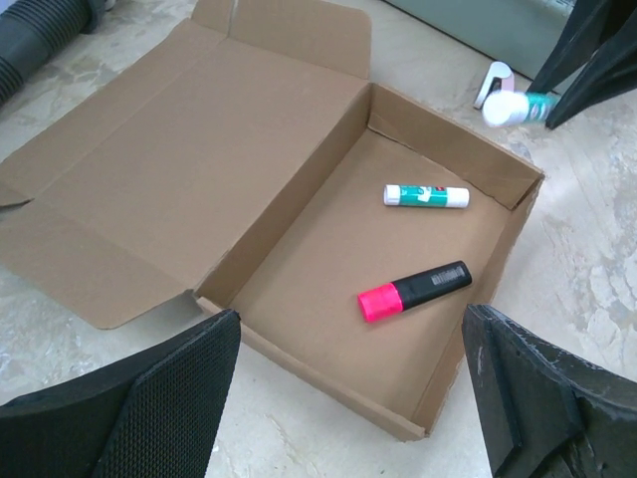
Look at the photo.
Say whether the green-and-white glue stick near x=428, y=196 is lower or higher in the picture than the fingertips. higher
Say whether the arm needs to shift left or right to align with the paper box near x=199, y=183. left
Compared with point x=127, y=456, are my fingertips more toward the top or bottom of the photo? top
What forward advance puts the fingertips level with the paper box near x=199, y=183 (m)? 0.189
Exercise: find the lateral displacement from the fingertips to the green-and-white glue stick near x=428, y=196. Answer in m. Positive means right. 0.054
